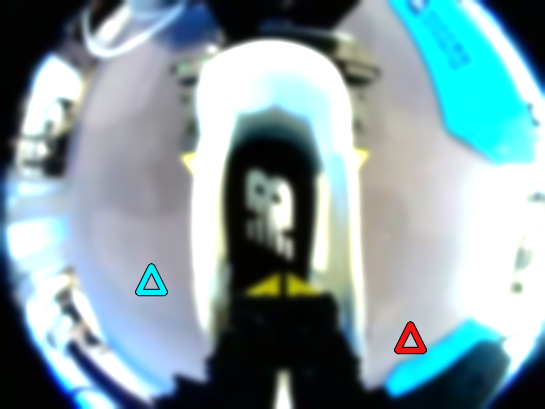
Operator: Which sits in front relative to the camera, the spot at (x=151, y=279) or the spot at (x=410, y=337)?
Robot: The spot at (x=151, y=279).
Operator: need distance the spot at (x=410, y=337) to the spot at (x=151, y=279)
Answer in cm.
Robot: 38.6 centimeters.
